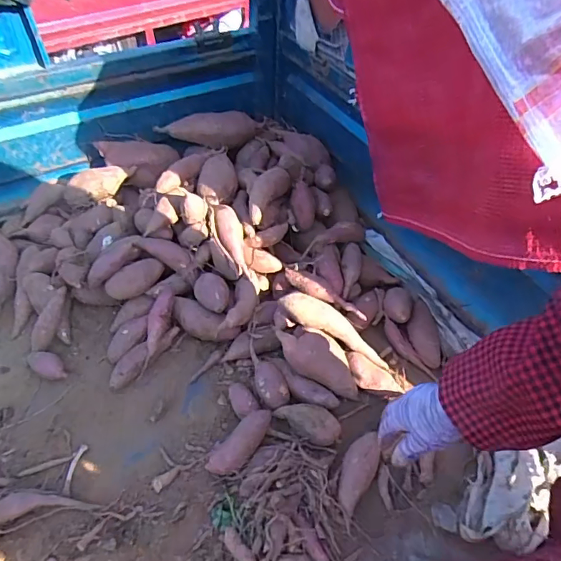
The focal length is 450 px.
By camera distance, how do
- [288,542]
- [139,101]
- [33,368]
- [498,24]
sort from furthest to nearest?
[139,101] → [33,368] → [288,542] → [498,24]

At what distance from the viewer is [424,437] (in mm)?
488

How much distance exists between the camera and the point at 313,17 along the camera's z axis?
87.7 cm

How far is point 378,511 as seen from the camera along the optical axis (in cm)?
62.3

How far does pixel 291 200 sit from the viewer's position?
2.942ft

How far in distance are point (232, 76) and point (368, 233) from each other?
485 millimetres

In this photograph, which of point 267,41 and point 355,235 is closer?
point 355,235

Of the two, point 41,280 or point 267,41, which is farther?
point 267,41

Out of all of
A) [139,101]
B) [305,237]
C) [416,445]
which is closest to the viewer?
[416,445]

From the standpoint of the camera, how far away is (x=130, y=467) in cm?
66.5

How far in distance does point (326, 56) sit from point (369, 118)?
0.216m

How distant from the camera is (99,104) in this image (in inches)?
37.16

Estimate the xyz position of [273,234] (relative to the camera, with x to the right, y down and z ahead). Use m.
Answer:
(-0.012, -0.084, 0.819)

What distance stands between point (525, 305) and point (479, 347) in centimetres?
27.3

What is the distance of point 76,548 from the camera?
585 millimetres

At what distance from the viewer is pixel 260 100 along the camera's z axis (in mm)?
1112

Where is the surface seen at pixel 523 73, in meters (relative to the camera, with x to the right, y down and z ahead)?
(0.232, -0.198, 0.431)

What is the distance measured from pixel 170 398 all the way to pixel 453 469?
1.471 ft

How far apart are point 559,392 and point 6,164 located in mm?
1029

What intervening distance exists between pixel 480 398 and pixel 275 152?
74.9 cm

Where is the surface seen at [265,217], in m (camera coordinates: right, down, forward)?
(-0.027, -0.113, 0.818)

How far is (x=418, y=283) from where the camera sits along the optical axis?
0.877m
